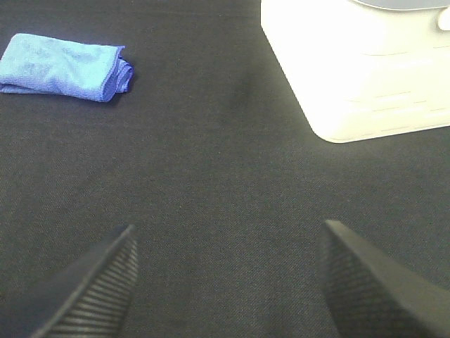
Input: Forward gap along the approach axis between gripper tips and the white crate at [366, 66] (millimetres)?
Output: About 236 mm, forward only.
Input: To center the white crate on the gripper's axis, what sideways and vertical motion is required (millimetres)?
Output: Roughly 137 mm right and 33 mm up.
